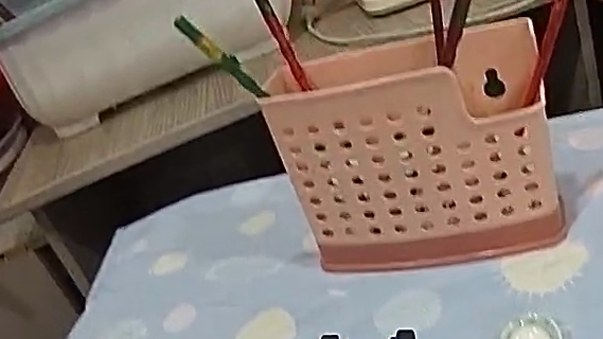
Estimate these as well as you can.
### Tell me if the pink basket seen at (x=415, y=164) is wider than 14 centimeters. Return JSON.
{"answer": true}

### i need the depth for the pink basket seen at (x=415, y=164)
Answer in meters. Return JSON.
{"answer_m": 0.430}

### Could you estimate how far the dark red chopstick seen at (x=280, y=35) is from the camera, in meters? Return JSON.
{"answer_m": 0.470}

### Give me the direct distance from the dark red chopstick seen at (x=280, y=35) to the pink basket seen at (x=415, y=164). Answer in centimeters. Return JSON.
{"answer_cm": 14.2}

